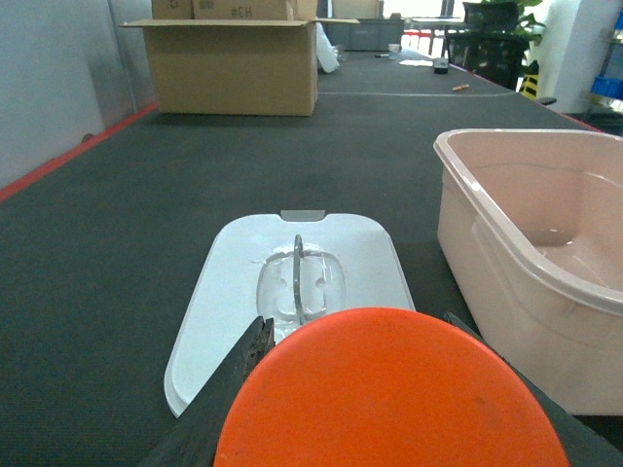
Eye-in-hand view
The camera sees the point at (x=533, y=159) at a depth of 0.487 m.
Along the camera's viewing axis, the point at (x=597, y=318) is 0.229 m out.
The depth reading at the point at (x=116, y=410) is 0.321 m.
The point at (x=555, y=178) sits 0.495 m from the camera.
